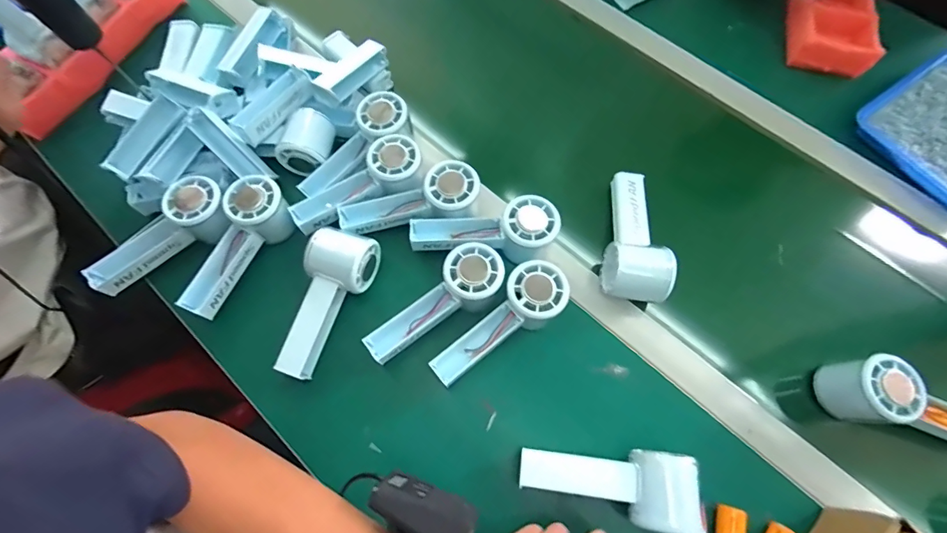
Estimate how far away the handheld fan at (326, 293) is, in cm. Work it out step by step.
Edge pixels: (345, 232), (306, 380)
Actual size ~ 15.7 cm
Size in pixels = sqrt((345 - 306)**2 + (380 - 232)**2) = 153 px
Focal length ~ 430 px
Distance = focal length * actual size / size in pixels = 430 * 15.7 / 153 = 44.1 cm
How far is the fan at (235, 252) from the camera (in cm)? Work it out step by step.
Edge pixels: (273, 179), (211, 319)
Actual size ~ 15.9 cm
Size in pixels = sqrt((273 - 211)**2 + (319 - 179)**2) = 153 px
Distance = focal length * actual size / size in pixels = 430 * 15.9 / 153 = 44.7 cm
